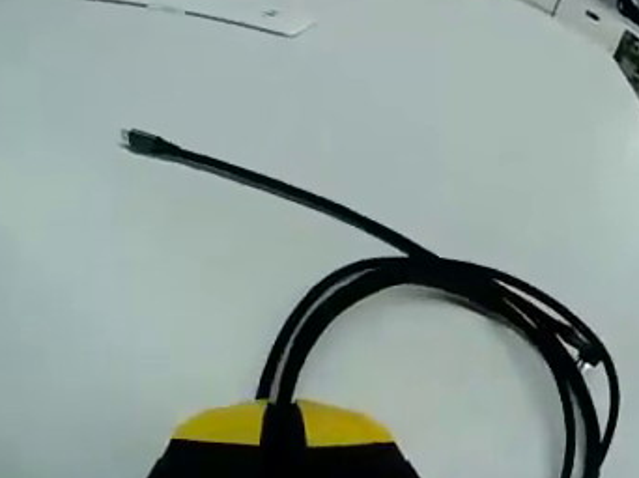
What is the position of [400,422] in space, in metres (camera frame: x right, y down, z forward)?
(0.031, 0.068, 0.134)

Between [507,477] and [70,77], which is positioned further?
[70,77]

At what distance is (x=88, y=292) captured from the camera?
0.476 feet

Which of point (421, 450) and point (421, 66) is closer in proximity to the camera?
point (421, 450)

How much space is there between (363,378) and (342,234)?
6.9cm

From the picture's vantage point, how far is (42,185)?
0.573 ft

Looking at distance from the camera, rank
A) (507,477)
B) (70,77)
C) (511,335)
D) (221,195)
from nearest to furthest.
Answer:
1. (507,477)
2. (511,335)
3. (221,195)
4. (70,77)

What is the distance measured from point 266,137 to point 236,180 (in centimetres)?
4.0

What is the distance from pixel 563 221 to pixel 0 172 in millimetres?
349

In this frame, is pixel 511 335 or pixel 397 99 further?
pixel 397 99

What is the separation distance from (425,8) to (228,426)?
20.46 inches

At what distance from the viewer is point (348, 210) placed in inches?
7.67

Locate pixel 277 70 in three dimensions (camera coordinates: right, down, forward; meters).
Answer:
(-0.029, -0.125, 0.273)

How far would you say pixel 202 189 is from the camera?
0.19 metres

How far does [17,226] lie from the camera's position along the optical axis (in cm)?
15.6

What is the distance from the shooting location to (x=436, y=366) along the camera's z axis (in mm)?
151

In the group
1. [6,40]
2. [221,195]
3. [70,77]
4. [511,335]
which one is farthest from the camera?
[6,40]

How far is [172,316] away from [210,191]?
69mm

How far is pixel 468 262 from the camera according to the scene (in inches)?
6.99

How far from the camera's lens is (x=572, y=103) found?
0.35 m

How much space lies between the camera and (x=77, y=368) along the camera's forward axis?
12.5 cm

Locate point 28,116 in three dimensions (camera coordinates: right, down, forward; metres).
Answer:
(-0.198, -0.085, 0.209)

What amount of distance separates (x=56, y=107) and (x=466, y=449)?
306 mm
